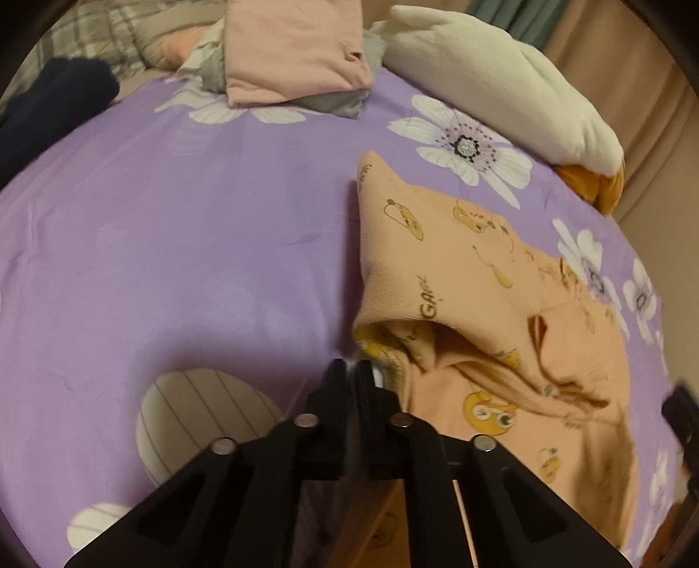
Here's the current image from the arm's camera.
Depth of point (233, 85) from the viewer (centimetres)?
Answer:
22.9 cm
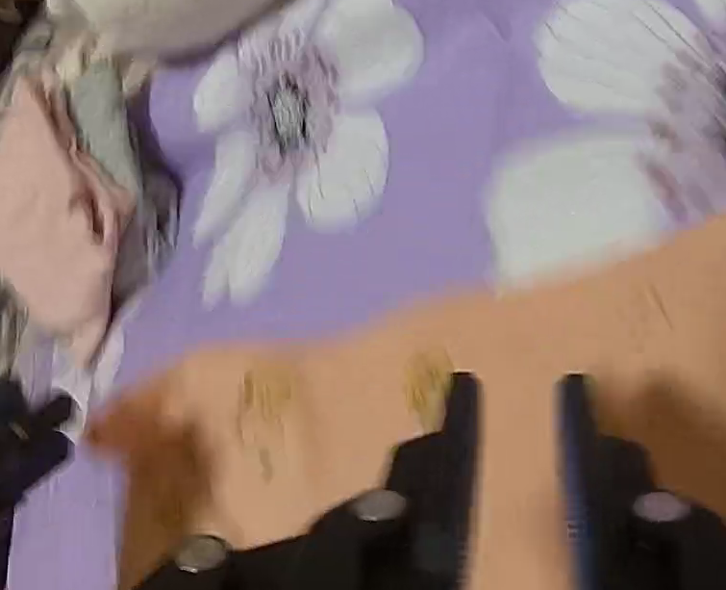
Depth of point (611, 403) from the viewer (centimetres)?
Answer:
16.0 cm
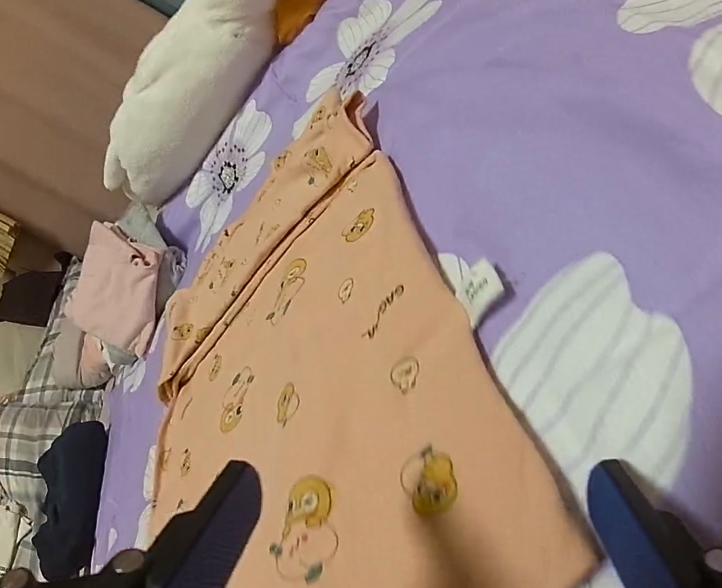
Depth of point (650, 319) from the viewer (centimetres)?
Answer:
10.4 cm
